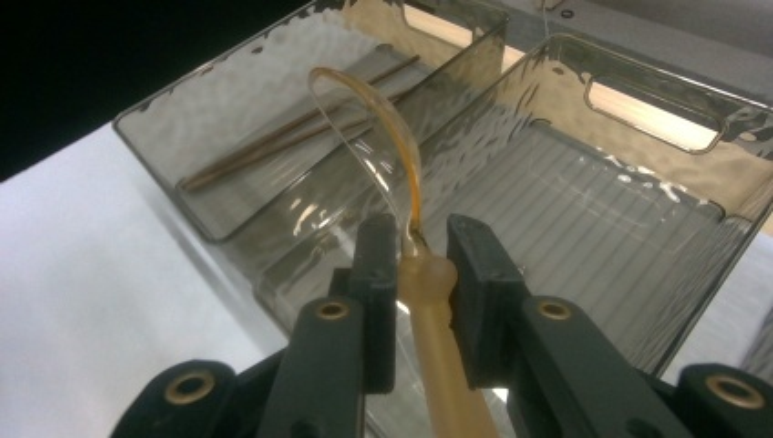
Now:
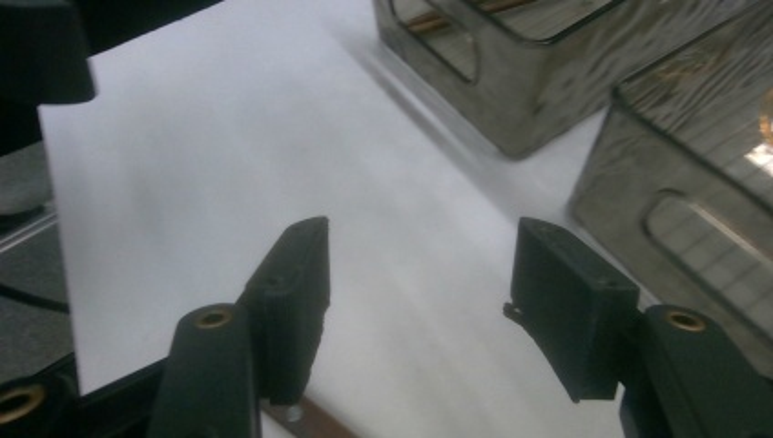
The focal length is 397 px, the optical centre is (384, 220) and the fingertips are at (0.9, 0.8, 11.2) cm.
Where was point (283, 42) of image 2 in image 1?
[93, 202]
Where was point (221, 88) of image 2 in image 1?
[32, 256]
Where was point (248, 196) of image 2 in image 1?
[49, 370]
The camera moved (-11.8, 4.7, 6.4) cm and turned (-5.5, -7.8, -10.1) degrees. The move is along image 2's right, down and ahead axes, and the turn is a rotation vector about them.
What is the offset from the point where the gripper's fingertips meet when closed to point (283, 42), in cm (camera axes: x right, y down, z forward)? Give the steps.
In image 1: (93, 202)
Lens distortion: small
Without the rotation = (93, 202) rotated by (5.5, 7.8, 10.1) degrees = (175, 124)
Disparity in x = 175 - 283 = -108 px
Pixels from centre = 175 - 384 = -209 px
Depth = (focal length · move right - pixels from centre · move ahead) / disparity = (397 · (-11.8) - (-209) · 6.4) / (-108) = (-4684.6 - (-1337.6)) / (-108) = -3347 / (-108) = 31.0 cm
Right of the camera = (x - centre x) · depth / focal length = (283 - 384) · 31.0 / 397 = -7.9 cm
Down from the camera = (y - centre y) · depth / focal length = (42 - 220) · 31.0 / 397 = -13.9 cm
Offset = (right, down, depth) - fingertips = (-7.9, -13.9, 31.0) - (0.9, 0.8, 11.2) = (-8.8, -14.7, 19.8) cm
Is that point where the fingertips would close? no
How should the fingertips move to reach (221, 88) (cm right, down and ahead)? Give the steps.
In image 1: (32, 256)
Lens distortion: small
Without the rotation = (32, 256) rotated by (5.5, 7.8, 10.1) degrees = (120, 165)
Disparity in x = 120 - 221 = -101 px
Pixels from centre = 120 - 384 = -264 px
Depth = (focal length · move right - pixels from centre · move ahead) / disparity = (397 · (-11.8) - (-264) · 6.4) / (-101) = (-4684.6 - (-1689.6)) / (-101) = -2995 / (-101) = 29.7 cm
Right of the camera ≈ -12.3 cm
Down from the camera ≈ -9.9 cm
Offset = (right, down, depth) - fingertips = (-12.3, -9.9, 29.7) - (0.9, 0.8, 11.2) = (-13.2, -10.7, 18.5) cm
Is that point where the fingertips would close? no
